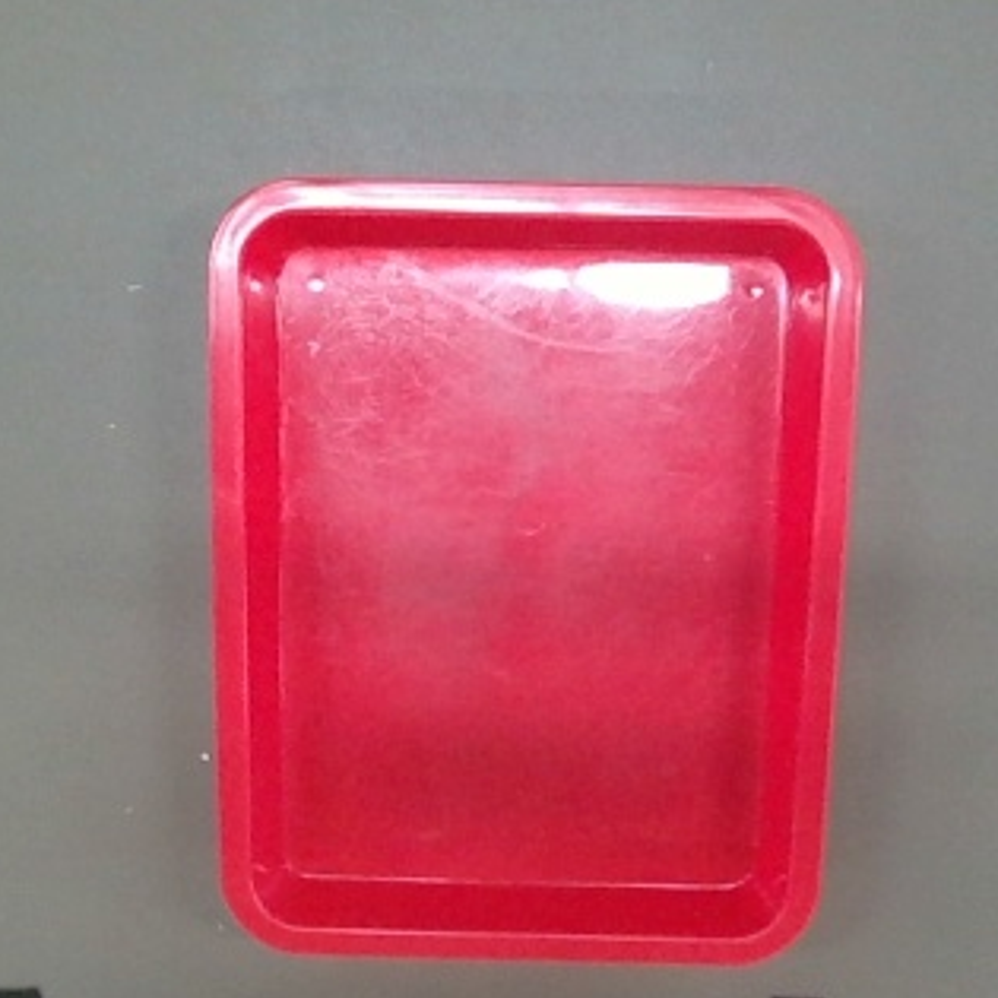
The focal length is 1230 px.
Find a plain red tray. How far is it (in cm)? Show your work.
Pixel: (537, 568)
Opposite edges: (523, 957), (537, 188)
Size in pixels = √((537 - 523)² + (957 - 188)²) = 769 px
True size ≈ 32.8 cm
Distance = focal length · true size / size in pixels = 1230 · 32.8 / 769 = 52.5 cm
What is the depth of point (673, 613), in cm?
54.5
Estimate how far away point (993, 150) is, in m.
0.508
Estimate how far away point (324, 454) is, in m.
0.534
